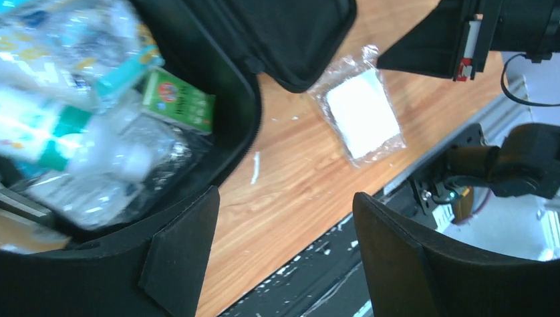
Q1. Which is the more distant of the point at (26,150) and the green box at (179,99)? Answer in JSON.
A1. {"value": "green box at (179,99)"}

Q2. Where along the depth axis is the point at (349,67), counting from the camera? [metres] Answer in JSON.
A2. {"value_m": 0.356}

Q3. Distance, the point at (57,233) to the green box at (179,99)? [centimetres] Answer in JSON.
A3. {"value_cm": 12.5}

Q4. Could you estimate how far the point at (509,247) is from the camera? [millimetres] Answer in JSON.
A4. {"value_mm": 561}

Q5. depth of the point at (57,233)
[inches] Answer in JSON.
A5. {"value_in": 7.7}

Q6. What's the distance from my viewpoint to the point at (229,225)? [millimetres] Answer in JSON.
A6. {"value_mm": 286}

